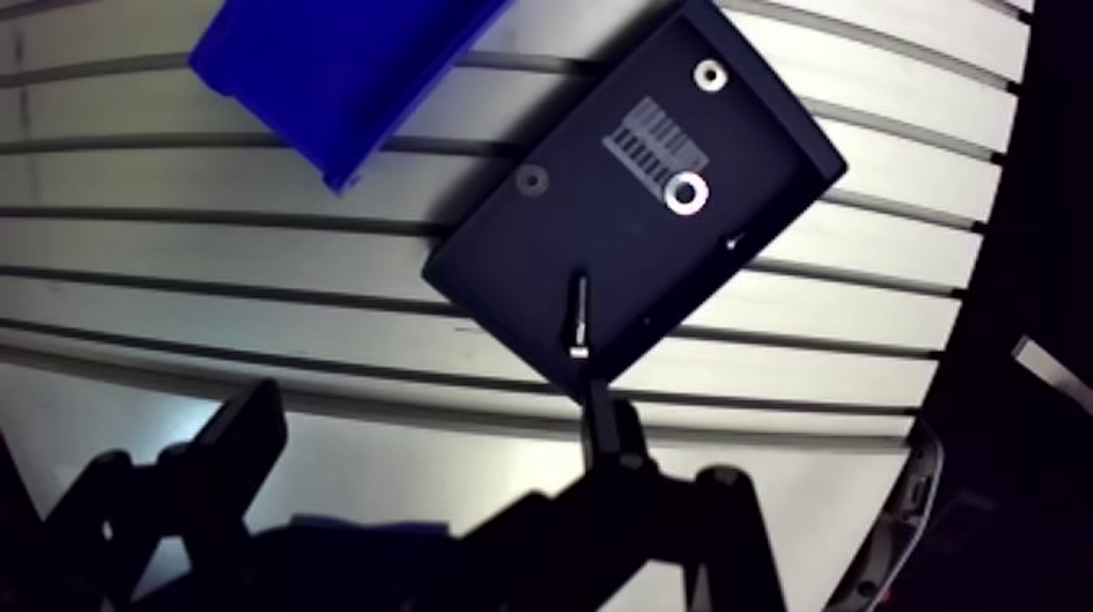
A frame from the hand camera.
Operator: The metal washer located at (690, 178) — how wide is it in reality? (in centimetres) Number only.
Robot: 2.5
